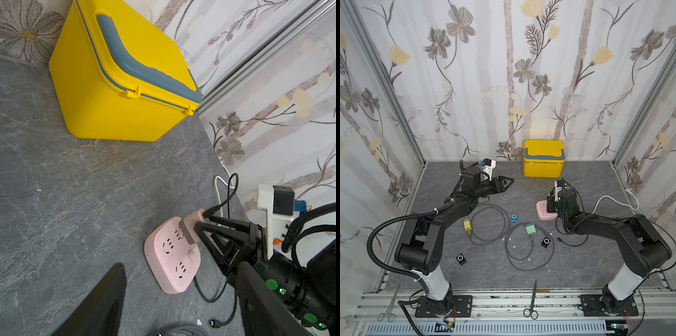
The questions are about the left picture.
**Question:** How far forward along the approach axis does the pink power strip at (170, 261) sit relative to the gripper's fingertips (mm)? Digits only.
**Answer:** 143

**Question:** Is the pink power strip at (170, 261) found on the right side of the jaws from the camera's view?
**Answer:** no

